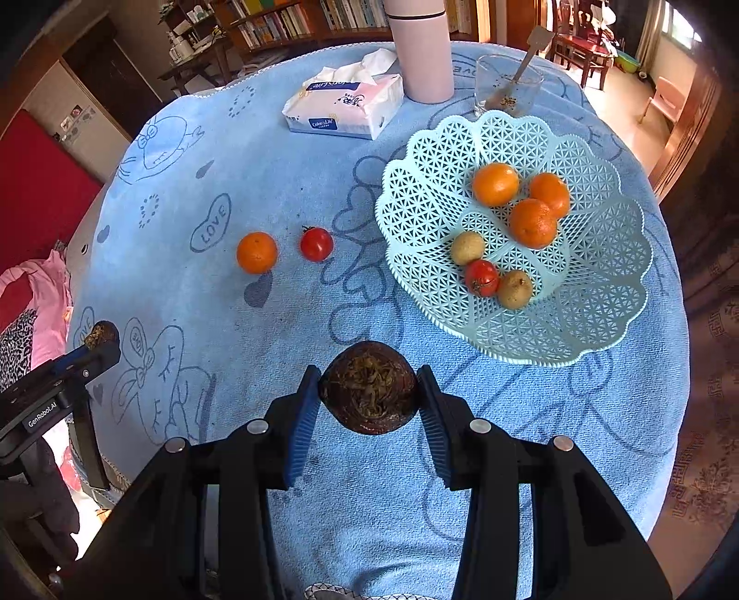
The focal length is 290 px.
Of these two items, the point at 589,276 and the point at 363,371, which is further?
the point at 589,276

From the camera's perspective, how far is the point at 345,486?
18.1 centimetres

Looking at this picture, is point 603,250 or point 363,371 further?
point 603,250

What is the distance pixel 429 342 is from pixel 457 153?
168 millimetres

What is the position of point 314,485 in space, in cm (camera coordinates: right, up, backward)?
(-4.0, -14.1, -18.5)

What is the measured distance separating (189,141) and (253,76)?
0.567ft

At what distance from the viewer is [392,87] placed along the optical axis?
0.25 m

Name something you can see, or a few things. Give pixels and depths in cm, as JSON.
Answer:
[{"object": "basket", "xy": [601, 296], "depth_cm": 15.8}]

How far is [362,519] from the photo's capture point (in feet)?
0.55

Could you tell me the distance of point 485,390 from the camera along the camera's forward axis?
18.3 centimetres

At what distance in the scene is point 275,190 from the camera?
0.952ft

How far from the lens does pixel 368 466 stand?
0.611ft

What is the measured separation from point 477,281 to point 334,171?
0.19 meters

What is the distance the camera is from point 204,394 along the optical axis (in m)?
0.23

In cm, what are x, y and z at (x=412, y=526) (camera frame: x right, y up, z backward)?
(3.4, -16.4, -15.9)

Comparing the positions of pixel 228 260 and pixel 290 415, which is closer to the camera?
pixel 290 415

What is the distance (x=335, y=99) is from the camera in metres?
0.25

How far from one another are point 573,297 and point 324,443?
0.22 m
